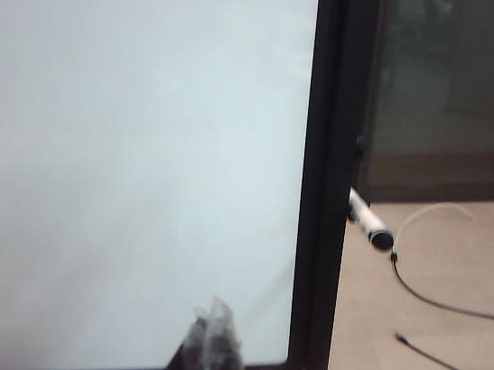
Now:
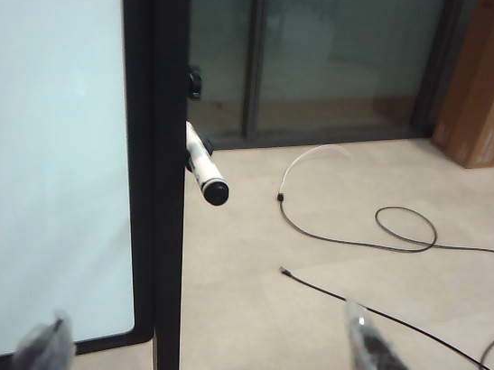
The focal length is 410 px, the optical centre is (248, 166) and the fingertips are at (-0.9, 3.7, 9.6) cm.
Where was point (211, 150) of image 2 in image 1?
[368, 204]
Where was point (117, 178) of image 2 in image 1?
[288, 225]
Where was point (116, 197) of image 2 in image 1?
[283, 241]
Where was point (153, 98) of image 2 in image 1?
[327, 162]
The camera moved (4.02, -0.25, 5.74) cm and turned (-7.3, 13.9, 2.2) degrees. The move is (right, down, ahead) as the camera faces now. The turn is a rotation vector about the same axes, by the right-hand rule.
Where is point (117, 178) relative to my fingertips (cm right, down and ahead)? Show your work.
Match in image 1: (288, 225)
Lens distortion: small
With the camera's turn undone = (288, 225) rotated by (7.3, -13.9, -2.2) degrees = (189, 173)
Parallax in x = 189 - 117 = 72 px
Pixels from centre = 189 - 248 = -59 px
Depth = (focal length * move right - pixels from centre * move ahead) / parallax = (410 * 4.02 - (-59) * 5.74) / 72 = (1648.2 - (-338.66)) / 72 = 1986.86 / 72 = 27.6 cm
Right of the camera = (x - centre x) * depth / focal length = (117 - 248) * 27.6 / 410 = -8.8 cm
Down from the camera = (y - centre y) * depth / focal length = (178 - 166) * 27.6 / 410 = 0.8 cm
From the fingertips = (right, down, depth) - fingertips = (-8.8, 0.8, 27.6) - (-0.9, 3.7, 9.6) = (-7.9, -2.9, 18.0) cm
Would the fingertips close on that exact spot? no
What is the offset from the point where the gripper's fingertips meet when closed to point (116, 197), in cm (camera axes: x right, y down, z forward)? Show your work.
Match in image 1: (283, 241)
Lens distortion: small
With the camera's turn undone = (283, 241) rotated by (7.3, -13.9, -2.2) degrees = (185, 189)
Parallax in x = 185 - 116 = 69 px
Pixels from centre = 185 - 248 = -63 px
Depth = (focal length * move right - pixels from centre * move ahead) / parallax = (410 * 4.02 - (-63) * 5.74) / 69 = (1648.2 - (-361.62)) / 69 = 2009.82 / 69 = 29.1 cm
Right of the camera = (x - centre x) * depth / focal length = (116 - 248) * 29.1 / 410 = -9.4 cm
Down from the camera = (y - centre y) * depth / focal length = (197 - 166) * 29.1 / 410 = 2.2 cm
From the fingertips = (right, down, depth) - fingertips = (-9.4, 2.2, 29.1) - (-0.9, 3.7, 9.6) = (-8.5, -1.5, 19.5) cm
Would the fingertips close on that exact spot? no
